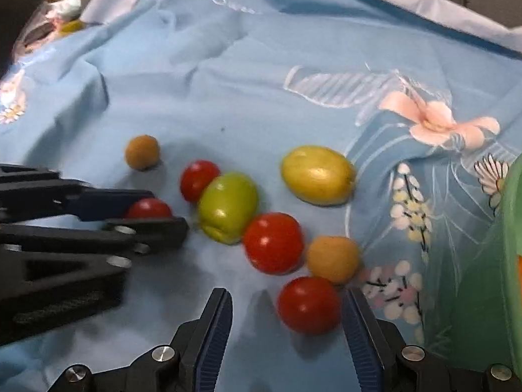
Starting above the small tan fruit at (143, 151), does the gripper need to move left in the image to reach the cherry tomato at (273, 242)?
no
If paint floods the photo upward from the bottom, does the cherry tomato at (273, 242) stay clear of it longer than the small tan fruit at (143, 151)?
no
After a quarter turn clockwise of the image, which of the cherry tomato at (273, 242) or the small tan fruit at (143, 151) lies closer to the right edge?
the small tan fruit
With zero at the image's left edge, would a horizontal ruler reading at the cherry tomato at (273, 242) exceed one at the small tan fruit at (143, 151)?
yes
